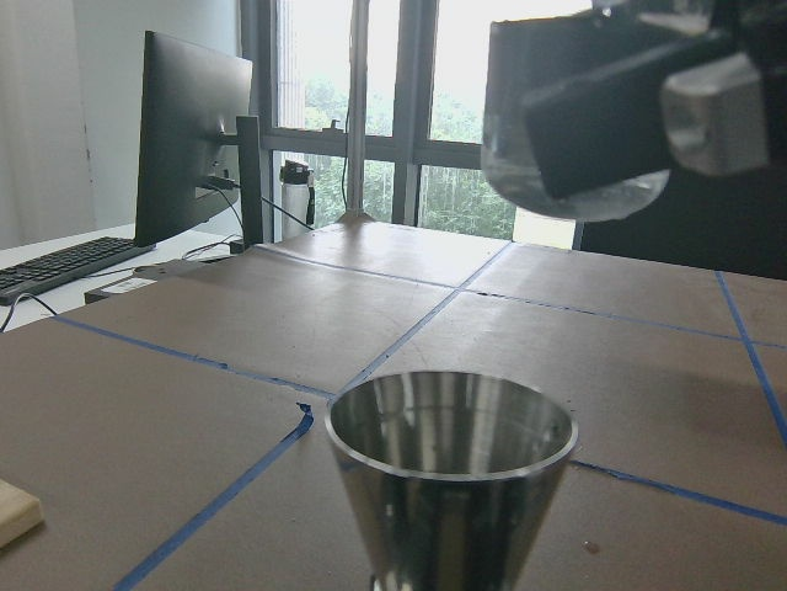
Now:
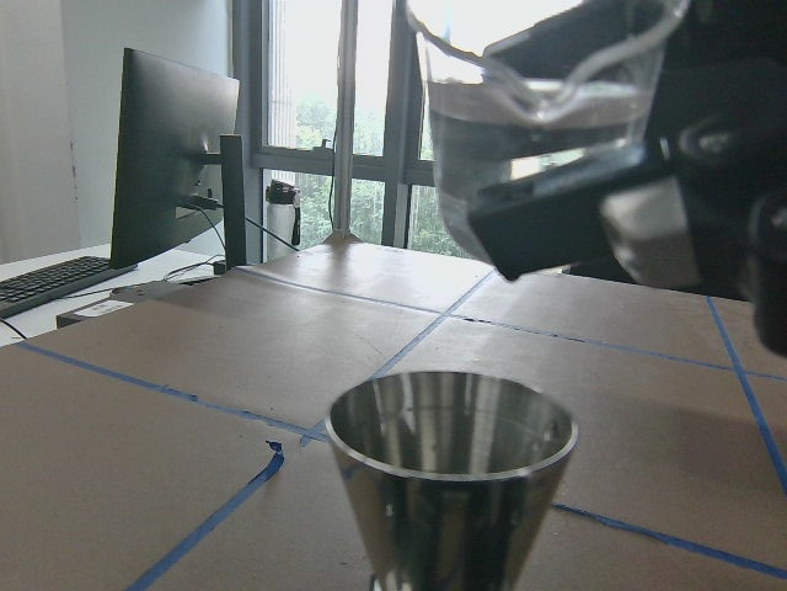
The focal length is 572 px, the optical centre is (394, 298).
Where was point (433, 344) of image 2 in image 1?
[448, 317]
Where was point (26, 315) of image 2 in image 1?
[54, 293]
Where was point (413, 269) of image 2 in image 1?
[426, 246]
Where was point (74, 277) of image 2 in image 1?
[95, 257]
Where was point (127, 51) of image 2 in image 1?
[148, 33]
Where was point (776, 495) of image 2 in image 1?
[779, 452]
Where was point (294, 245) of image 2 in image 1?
[309, 224]
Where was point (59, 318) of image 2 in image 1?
[87, 295]
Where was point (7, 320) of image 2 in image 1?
[38, 297]
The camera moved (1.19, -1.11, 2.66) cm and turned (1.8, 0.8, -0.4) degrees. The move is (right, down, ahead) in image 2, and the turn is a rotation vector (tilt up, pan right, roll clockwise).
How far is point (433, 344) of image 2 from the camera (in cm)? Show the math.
Same point in image 1: (448, 317)
Lens distortion: small
Corrected for the turn = (448, 317) rotated by (-1.8, -0.8, 0.4) degrees = (440, 335)
Shift in y = 335 − 344 = -9 px, too small to triangulate
Estimated depth ≈ 75.7 cm
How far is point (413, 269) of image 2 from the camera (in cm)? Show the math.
Same point in image 1: (426, 246)
Lens distortion: small
Corrected for the turn = (426, 246) rotated by (-1.8, -0.8, 0.4) degrees = (418, 264)
Shift in x = 418 − 413 = 5 px, too small to triangulate
Estimated depth ≈ 114.9 cm
